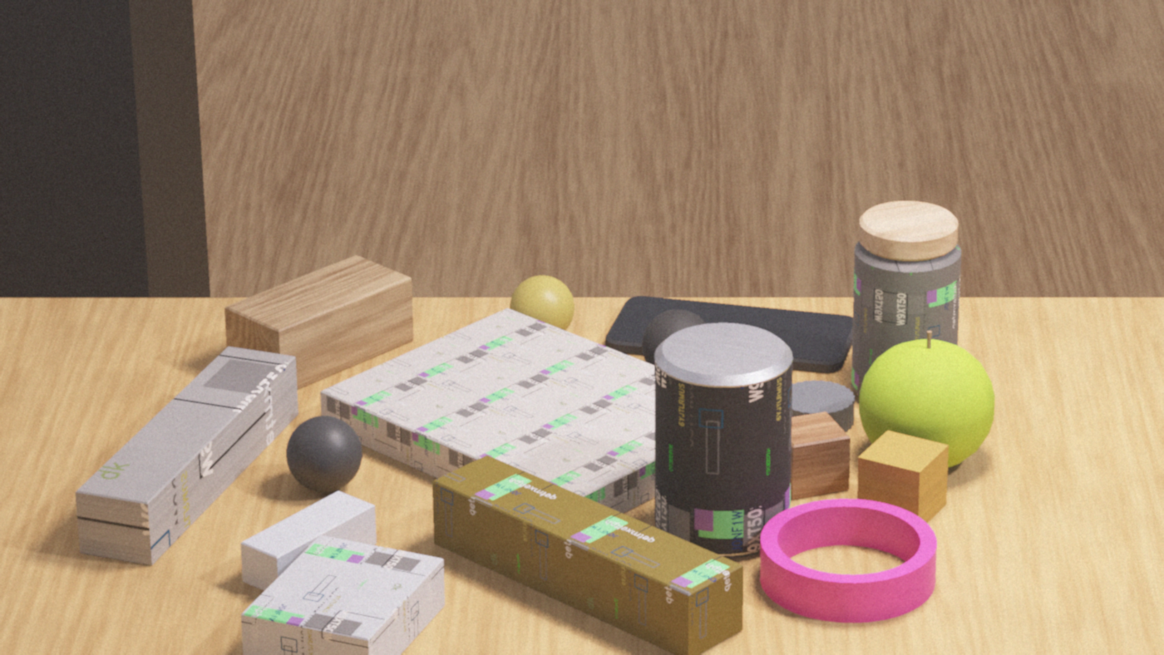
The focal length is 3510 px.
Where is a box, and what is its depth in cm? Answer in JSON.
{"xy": [186, 455], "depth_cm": 193.1}
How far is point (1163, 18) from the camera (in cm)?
466.9
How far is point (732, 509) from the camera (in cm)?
188.1
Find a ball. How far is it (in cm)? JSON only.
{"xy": [545, 301], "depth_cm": 212.8}
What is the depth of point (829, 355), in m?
2.109
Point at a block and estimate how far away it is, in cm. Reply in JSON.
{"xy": [302, 533], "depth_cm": 187.8}
